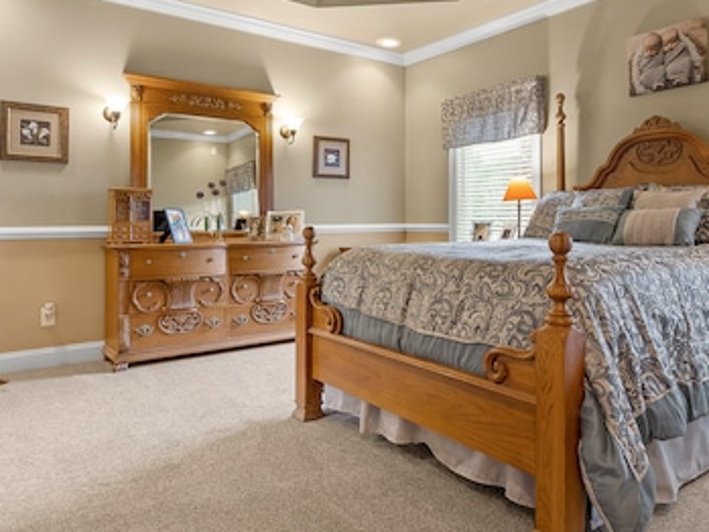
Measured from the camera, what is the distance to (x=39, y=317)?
4.33m

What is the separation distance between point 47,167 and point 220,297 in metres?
1.50

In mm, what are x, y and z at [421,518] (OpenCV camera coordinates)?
(242, 863, 2068)

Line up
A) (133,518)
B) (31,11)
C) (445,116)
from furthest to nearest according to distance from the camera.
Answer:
(445,116), (31,11), (133,518)

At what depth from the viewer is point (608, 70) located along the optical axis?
4073 millimetres

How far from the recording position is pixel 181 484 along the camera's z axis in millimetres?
2411

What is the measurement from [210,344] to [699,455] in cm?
331

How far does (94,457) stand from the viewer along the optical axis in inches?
107

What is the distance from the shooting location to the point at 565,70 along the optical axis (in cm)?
440

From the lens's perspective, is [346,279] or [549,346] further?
[346,279]

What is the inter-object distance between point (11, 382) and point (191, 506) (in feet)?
7.65

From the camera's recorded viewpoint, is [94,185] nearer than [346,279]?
No

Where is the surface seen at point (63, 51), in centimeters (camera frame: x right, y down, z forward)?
(-205, -154, 429)

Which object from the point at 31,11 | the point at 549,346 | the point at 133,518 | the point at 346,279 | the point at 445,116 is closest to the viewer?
the point at 549,346

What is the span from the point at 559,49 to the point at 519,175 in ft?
3.52

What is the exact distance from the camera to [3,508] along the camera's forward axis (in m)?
2.28

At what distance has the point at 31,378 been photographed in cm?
405

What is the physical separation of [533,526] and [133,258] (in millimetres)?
3156

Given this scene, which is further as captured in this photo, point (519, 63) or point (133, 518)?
point (519, 63)

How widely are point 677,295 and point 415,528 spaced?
4.14 feet

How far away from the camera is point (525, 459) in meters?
1.88

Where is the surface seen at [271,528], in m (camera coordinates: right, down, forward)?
(-0.26, 0.87, 2.05)

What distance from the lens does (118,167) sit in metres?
4.56
